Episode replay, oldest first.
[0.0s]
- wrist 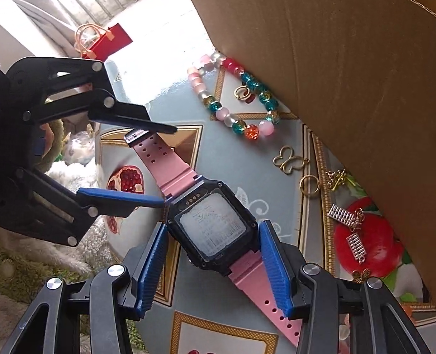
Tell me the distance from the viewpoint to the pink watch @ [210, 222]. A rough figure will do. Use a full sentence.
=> The z-distance from the camera to the pink watch @ [210, 222] is 12 centimeters.
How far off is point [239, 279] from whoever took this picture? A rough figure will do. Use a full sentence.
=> The picture puts point [239, 279] at a depth of 11 centimeters.
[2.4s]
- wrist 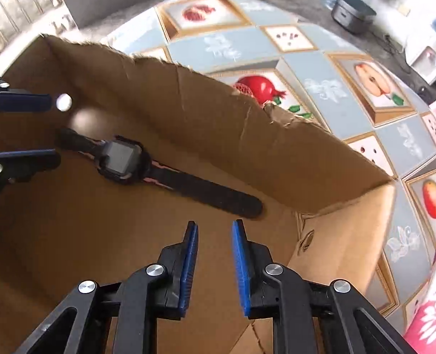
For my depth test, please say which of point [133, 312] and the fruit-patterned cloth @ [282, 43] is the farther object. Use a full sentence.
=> Comparing the fruit-patterned cloth @ [282, 43] and point [133, 312], the more distant object is the fruit-patterned cloth @ [282, 43].
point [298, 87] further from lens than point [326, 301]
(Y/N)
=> Y
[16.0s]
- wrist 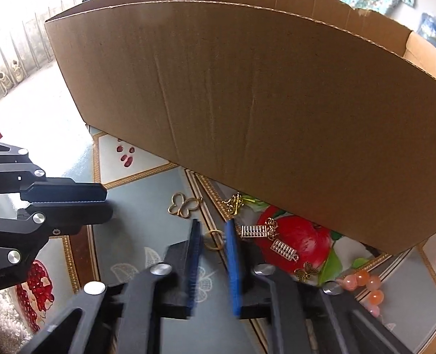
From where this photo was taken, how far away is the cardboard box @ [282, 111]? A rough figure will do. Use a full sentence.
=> Seen from the camera, the cardboard box @ [282, 111] lies at a depth of 8 centimeters.
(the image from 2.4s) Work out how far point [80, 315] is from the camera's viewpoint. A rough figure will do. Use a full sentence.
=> The z-distance from the camera to point [80, 315] is 5 centimeters.
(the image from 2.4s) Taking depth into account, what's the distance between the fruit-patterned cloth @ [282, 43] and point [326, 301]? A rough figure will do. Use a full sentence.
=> The direct distance between the fruit-patterned cloth @ [282, 43] and point [326, 301] works out to 26 centimeters.
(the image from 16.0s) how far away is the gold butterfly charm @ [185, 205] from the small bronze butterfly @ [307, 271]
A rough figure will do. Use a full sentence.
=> The vector from the small bronze butterfly @ [307, 271] to the gold butterfly charm @ [185, 205] has a length of 9 centimeters.
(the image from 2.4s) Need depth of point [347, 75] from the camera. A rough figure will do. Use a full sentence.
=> Point [347, 75] lies at roughly 21 centimeters from the camera.
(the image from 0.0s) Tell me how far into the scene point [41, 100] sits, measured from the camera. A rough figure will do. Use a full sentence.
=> Looking through the camera, point [41, 100] is about 10 centimeters away.
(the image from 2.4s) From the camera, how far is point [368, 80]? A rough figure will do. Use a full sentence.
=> Point [368, 80] is at a depth of 21 centimeters.
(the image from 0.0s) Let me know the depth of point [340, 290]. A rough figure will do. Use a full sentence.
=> The camera is separated from point [340, 290] by 6 centimeters.
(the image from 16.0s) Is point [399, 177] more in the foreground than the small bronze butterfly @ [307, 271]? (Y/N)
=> Y
